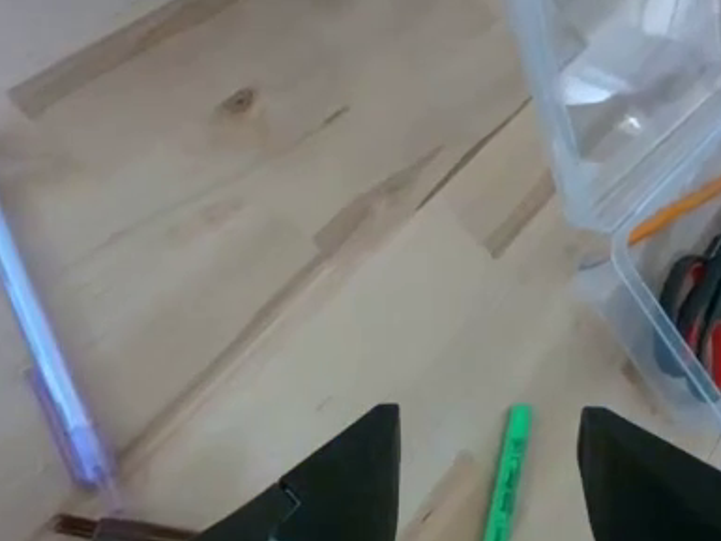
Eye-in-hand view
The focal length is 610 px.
Query: left or right: which way does the green pen seen at (491,526) go to reach the pale purple pen seen at (15,304)?
Result: left
Query: Advancing 0.2 m: do the gripper fingertips pass the green pen seen at (491,526)? Write 1 for yes and 0 for no.
Result: 1
Query: Which direction on screen, down or up, brings the green pen seen at (491,526) to the pale purple pen seen at (15,304)?
Result: up
